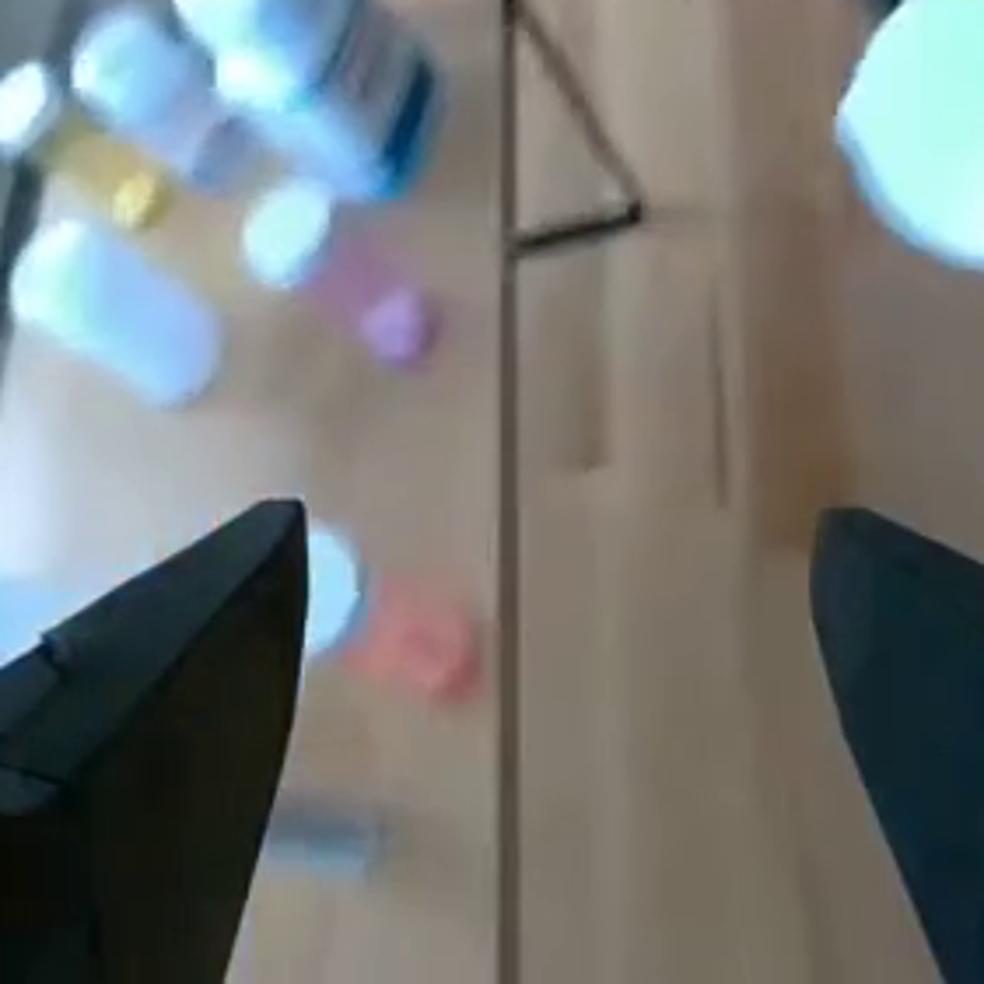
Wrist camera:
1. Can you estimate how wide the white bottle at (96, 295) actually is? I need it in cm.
around 3.4 cm
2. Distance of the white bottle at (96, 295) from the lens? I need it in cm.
around 32.0 cm
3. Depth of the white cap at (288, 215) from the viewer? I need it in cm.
around 28.0 cm
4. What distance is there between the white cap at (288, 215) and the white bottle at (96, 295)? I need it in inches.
around 3.0 in
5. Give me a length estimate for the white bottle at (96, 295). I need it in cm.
around 6.7 cm
